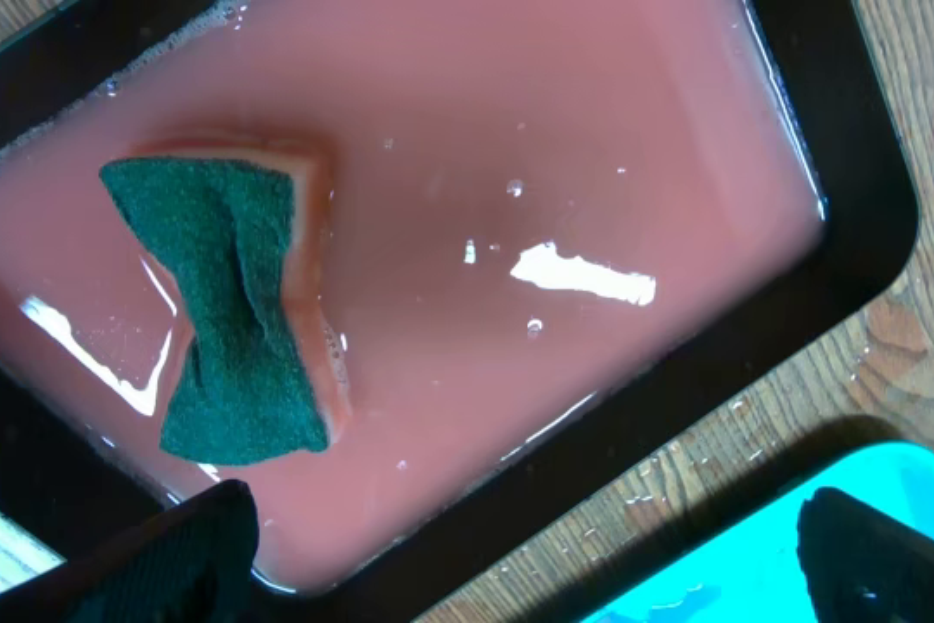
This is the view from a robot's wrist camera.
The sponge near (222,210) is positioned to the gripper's left.
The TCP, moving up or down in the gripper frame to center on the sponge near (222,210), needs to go 3.1 cm up.
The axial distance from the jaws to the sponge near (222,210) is 7.5 cm.
